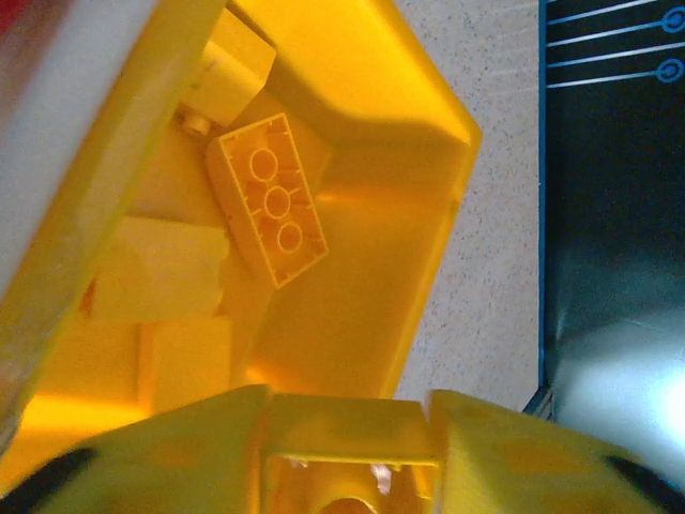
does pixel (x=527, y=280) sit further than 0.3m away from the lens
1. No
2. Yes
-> 2
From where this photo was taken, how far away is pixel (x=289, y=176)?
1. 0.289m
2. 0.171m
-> 2
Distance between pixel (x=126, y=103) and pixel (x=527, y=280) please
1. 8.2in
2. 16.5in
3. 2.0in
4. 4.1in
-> 2
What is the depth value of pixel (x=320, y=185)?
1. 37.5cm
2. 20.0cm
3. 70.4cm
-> 2
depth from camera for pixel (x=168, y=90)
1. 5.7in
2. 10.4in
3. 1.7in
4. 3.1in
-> 4
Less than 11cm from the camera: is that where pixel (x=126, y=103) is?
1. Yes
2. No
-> 1
